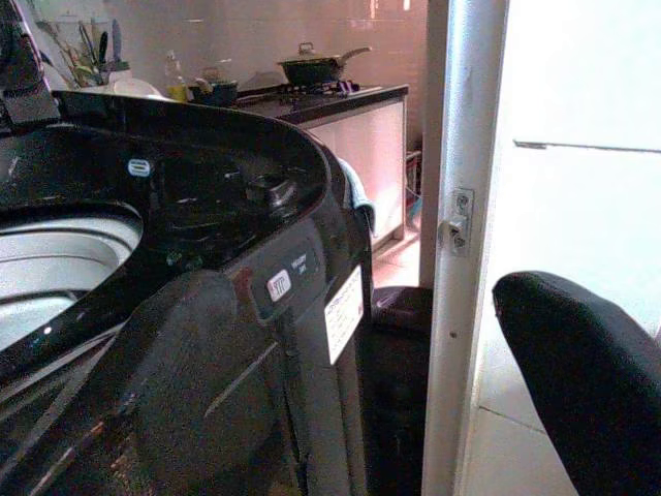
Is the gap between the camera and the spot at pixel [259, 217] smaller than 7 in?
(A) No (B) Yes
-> (A)
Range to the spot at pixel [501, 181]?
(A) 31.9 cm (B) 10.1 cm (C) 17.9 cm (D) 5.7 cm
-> (A)
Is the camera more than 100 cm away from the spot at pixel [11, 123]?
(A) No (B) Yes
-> (A)
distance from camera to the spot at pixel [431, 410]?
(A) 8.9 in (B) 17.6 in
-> (B)
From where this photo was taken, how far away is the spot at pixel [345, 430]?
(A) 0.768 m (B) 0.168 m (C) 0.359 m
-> (C)
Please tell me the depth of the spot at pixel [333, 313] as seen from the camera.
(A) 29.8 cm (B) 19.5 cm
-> (A)
